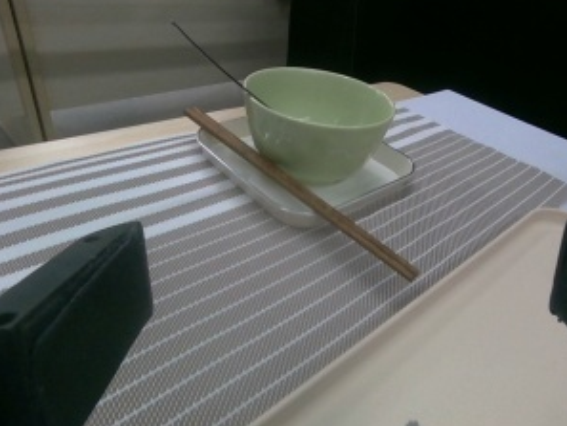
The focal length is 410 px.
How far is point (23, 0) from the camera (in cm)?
114.1
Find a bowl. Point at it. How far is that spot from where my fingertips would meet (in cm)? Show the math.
Where the fingertips would meet: at (347, 232), depth ≈ 11.2 cm
Bowl: at (319, 127), depth ≈ 27.7 cm
Forward = object depth - fingertip depth = 27.7 - 11.2 = 16.5 cm
Right of the fingertips ≈ -0.3 cm
Down from the fingertips ≈ -6.0 cm
Total distance = √(forward² + right² + down²) = √(16.5² + (-0.3)² + (-6.0)²) = 17.6 cm
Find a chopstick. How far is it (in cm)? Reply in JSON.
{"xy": [398, 262], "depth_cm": 24.2}
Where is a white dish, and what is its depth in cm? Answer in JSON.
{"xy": [384, 165], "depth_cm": 38.0}
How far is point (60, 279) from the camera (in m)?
0.062
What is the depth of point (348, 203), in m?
0.307
